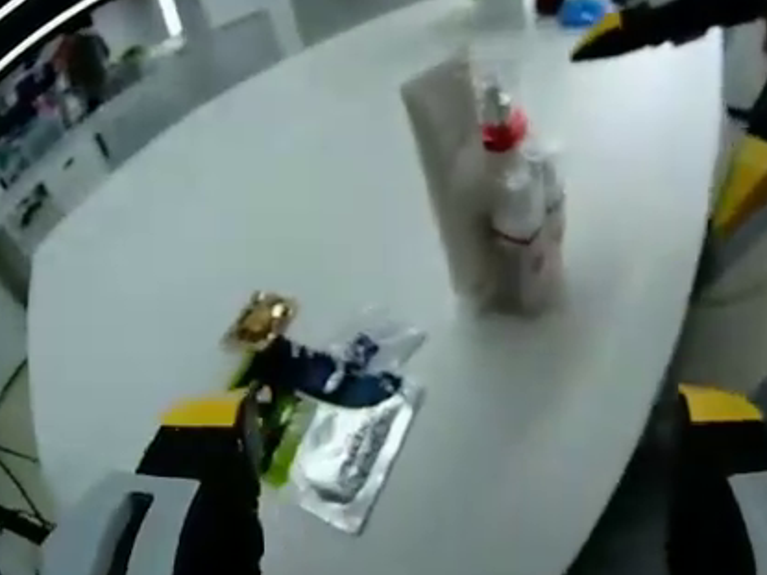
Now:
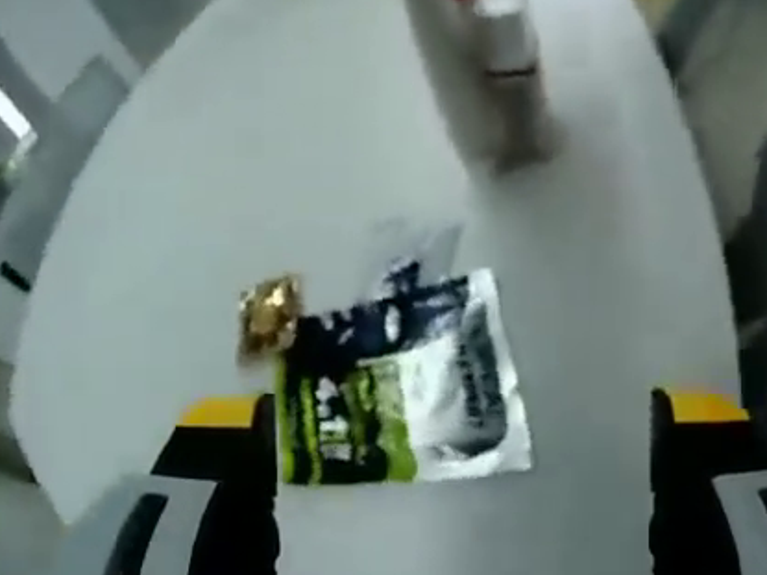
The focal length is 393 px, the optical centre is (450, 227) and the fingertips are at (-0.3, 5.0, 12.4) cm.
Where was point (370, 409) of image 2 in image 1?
[282, 424]
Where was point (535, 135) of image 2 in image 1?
[522, 295]
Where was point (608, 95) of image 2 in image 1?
[624, 266]
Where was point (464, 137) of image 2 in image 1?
[459, 271]
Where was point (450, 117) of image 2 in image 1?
[451, 249]
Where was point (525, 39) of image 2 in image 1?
[531, 213]
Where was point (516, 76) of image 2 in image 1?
[514, 243]
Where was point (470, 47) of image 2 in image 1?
[481, 200]
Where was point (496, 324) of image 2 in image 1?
[400, 424]
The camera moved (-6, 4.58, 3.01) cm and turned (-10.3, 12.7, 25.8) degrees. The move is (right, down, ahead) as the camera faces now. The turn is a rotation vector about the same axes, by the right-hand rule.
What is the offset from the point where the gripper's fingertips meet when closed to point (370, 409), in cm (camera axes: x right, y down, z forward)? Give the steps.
In image 1: (282, 424)
Lens distortion: large, but it has little effect on this depth
Without the rotation = (282, 424) rotated by (10.3, -12.7, -25.8) degrees = (284, 429)
Parallax in x = 284 - 370 = -86 px
Pixels from centre = 284 - 450 = -166 px
Depth = (focal length * move right - pixels from centre * move ahead) / parallax = (393 * (-6) - (-166) * 3.01) / (-86) = (-2358 - (-499.66)) / (-86) = -1858.34 / (-86) = 21.6 cm
Right of the camera: about -4.8 cm
Down from the camera: about 11.0 cm
From the fingertips = (right, down, depth) - fingertips = (-4.8, 11.0, 21.6) - (-0.3, 5.0, 12.4) = (-4.5, 6.0, 9.2) cm
Between the fingers? no
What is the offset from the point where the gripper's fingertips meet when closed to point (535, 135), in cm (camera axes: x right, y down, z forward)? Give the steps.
In image 1: (522, 295)
Lens distortion: small
Without the rotation = (522, 295) rotated by (10.3, -12.7, -25.8) degrees = (443, 207)
Parallax in x = 443 - 535 = -92 px
Pixels from centre = 443 - 450 = -7 px
Depth = (focal length * move right - pixels from centre * move ahead) / parallax = (393 * (-6) - (-7) * 3.01) / (-92) = (-2358 - (-21.07)) / (-92) = -2336.93 / (-92) = 25.4 cm
Right of the camera: about 5.7 cm
Down from the camera: about -6.1 cm
From the fingertips = (right, down, depth) - fingertips = (5.7, -6.1, 25.4) - (-0.3, 5.0, 12.4) = (6.0, -11.1, 13.0) cm
Between the fingers? no
